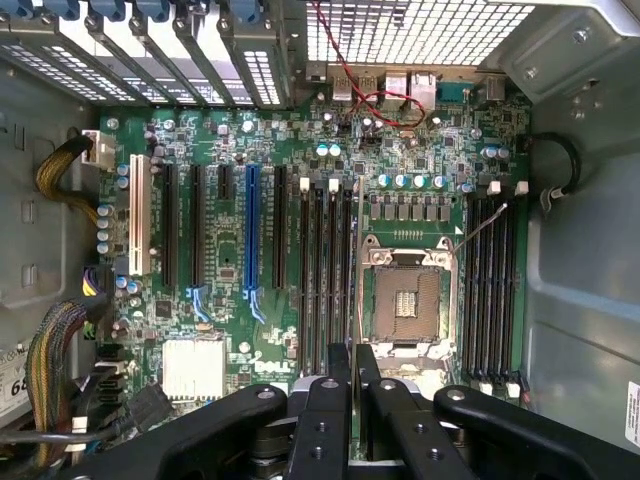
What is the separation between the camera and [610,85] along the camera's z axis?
0.663 ft

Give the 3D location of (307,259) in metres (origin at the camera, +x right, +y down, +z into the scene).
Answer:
(-0.009, 0.011, 0.292)

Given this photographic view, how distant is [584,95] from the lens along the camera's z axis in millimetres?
225

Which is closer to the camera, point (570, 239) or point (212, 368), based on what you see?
point (570, 239)

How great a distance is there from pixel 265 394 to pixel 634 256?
0.662 feet

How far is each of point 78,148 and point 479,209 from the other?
10.72 inches

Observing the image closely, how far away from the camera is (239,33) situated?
18.1 cm

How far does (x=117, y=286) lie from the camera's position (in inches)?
11.40

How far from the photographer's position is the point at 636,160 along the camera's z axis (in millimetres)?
198

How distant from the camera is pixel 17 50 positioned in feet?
0.650

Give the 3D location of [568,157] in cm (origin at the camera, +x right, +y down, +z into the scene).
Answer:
(16.0, -5.6, 25.1)

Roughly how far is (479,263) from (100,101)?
0.993 feet

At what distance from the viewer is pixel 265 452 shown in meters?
0.099

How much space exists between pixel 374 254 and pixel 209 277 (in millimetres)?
124

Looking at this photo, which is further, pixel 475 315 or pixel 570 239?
pixel 475 315

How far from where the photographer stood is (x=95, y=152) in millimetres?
266

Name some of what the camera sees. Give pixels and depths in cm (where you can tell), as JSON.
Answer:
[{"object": "empty processor socket", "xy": [407, 301], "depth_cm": 29.6}, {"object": "ram", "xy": [358, 279]}]
